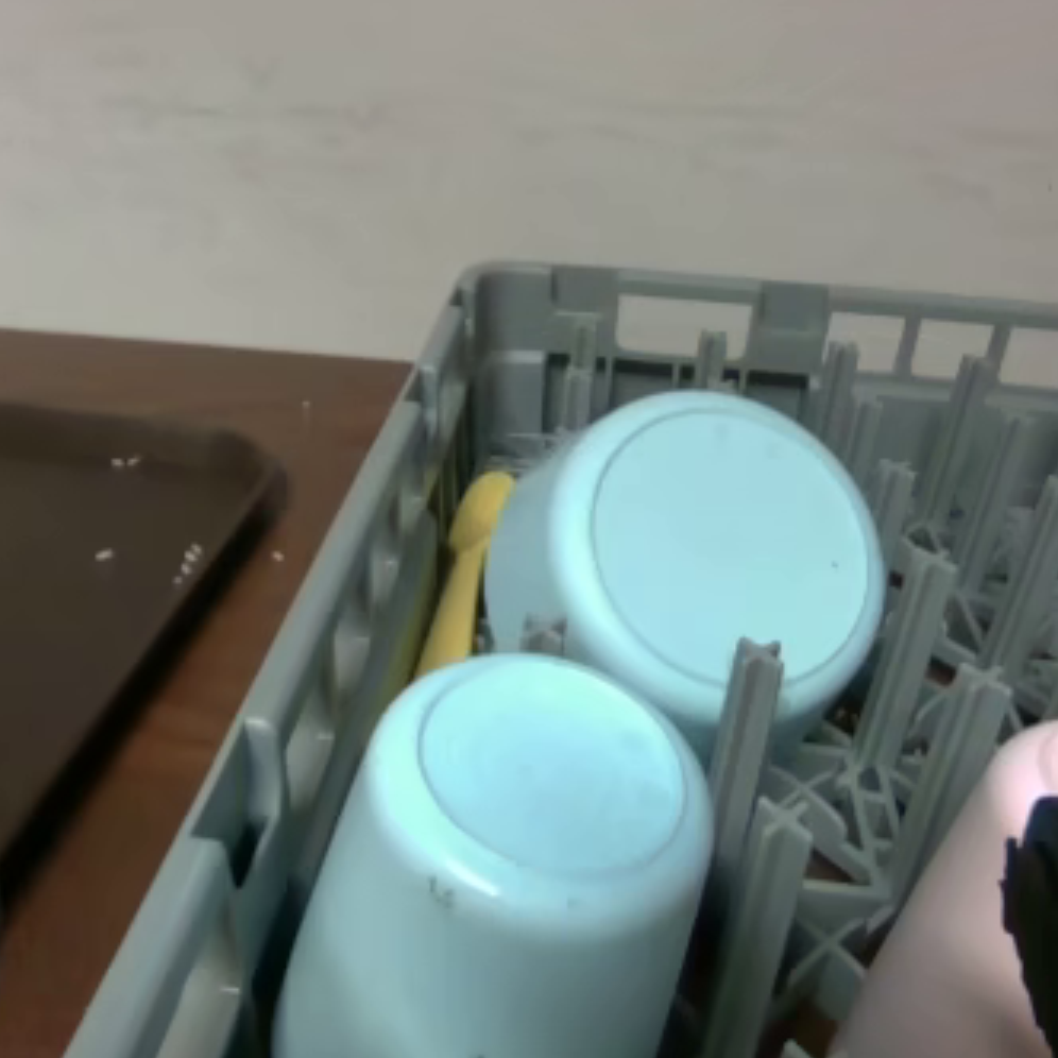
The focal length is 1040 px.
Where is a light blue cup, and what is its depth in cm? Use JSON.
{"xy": [686, 540], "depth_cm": 28.4}
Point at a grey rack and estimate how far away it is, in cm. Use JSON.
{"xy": [1040, 565], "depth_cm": 36.0}
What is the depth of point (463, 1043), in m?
0.155
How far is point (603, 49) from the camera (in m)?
0.531
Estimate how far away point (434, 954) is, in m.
0.150
